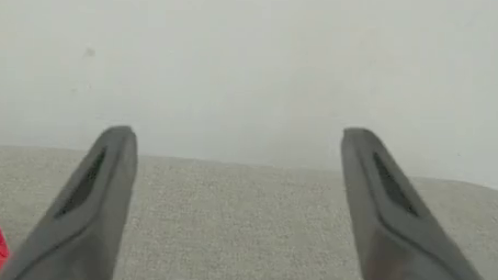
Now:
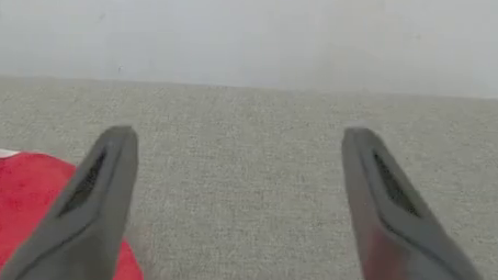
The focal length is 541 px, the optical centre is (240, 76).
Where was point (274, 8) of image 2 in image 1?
[237, 88]
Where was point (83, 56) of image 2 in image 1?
[53, 128]
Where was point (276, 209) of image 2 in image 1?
[232, 268]
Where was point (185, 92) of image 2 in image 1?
[151, 162]
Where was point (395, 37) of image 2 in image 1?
[348, 120]
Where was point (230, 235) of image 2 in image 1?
out of view
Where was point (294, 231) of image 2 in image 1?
out of view
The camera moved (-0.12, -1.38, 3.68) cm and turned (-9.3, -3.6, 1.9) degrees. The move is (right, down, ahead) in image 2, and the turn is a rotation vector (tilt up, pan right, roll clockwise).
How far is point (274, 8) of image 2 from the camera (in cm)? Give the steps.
In image 1: (237, 88)
Lens distortion: small
Without the rotation = (237, 88) rotated by (9.3, 3.6, -1.9) degrees = (270, -1)
Parallax in y = -1 - 8 = -9 px, too small to triangulate
Depth ≈ 55.6 cm
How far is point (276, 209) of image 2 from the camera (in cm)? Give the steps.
In image 1: (232, 268)
Lens distortion: small
Without the rotation = (232, 268) rotated by (9.3, 3.6, -1.9) degrees = (270, 174)
Parallax in y = 174 - 209 = -35 px
Pixels from centre = 174 - 76 = 98 px
Depth = (focal length · move down - pixels from centre · move ahead) / parallax = (541 · (-1.38) - 98 · 3.68) / (-35) = (-746.58 - 360.64) / (-35) = -1107.22 / (-35) = 31.6 cm
